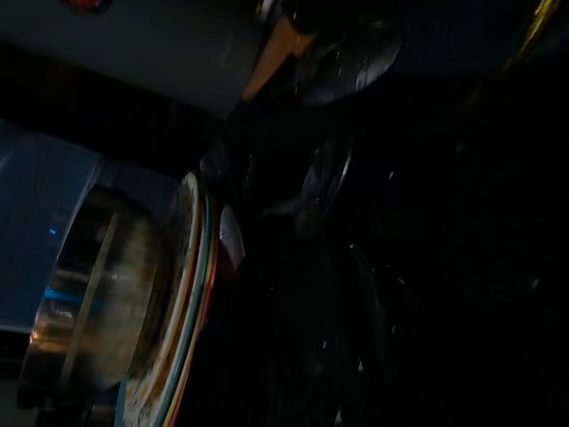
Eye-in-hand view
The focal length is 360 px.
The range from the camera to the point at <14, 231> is 38.0cm.
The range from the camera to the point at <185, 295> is 21.6cm.
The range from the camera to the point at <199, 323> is 20.0cm.
